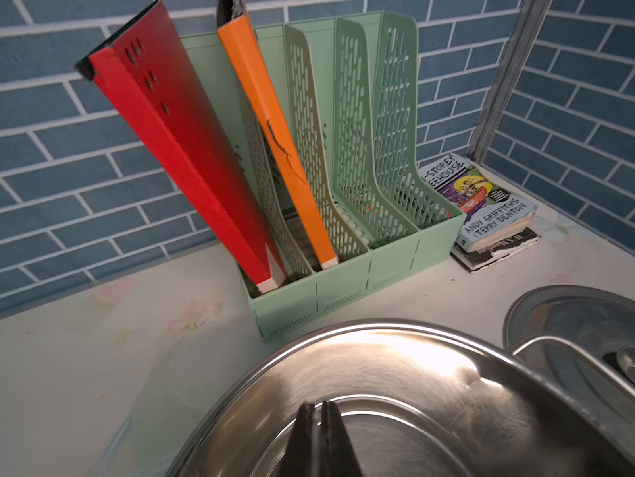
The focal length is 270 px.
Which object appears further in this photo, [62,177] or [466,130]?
[466,130]

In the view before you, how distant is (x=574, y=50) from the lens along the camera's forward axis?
49.1cm

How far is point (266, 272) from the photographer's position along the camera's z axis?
29.8 centimetres

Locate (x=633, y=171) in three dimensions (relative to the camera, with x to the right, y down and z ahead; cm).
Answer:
(54.1, -10.7, 46.2)

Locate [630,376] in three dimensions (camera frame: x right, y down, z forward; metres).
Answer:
(0.349, 0.143, 0.286)

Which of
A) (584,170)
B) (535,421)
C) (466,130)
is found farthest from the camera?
(466,130)

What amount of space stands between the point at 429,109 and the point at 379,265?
0.378 m

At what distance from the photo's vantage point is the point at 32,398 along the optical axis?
1.038 feet

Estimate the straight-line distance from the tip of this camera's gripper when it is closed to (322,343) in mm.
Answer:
84

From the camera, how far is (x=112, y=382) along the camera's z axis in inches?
12.86

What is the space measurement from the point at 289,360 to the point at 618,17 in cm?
68.4

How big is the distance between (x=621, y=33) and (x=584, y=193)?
241 millimetres

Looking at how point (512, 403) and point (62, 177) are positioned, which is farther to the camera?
point (62, 177)

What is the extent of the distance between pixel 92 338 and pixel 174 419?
0.180m

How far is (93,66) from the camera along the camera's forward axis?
0.515 ft

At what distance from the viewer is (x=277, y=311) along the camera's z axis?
326 millimetres

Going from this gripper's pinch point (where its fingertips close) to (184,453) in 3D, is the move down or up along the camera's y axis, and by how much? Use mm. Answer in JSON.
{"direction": "down", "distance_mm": 53}

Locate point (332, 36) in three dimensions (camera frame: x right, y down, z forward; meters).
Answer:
(0.023, -0.280, 0.417)

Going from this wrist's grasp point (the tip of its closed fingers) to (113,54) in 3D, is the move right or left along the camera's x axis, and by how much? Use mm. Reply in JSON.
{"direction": "left", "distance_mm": 115}

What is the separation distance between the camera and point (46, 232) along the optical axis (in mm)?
396

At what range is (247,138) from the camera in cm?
45.0

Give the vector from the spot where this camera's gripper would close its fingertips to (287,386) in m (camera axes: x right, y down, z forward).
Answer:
(-0.021, 0.038, 0.085)

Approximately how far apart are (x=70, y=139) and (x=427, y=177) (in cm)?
56.0

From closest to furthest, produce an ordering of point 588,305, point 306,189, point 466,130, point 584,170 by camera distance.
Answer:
1. point 306,189
2. point 588,305
3. point 584,170
4. point 466,130

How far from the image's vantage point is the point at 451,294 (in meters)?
0.398

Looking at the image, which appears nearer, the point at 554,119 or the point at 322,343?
the point at 322,343

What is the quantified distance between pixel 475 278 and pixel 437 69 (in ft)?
1.224
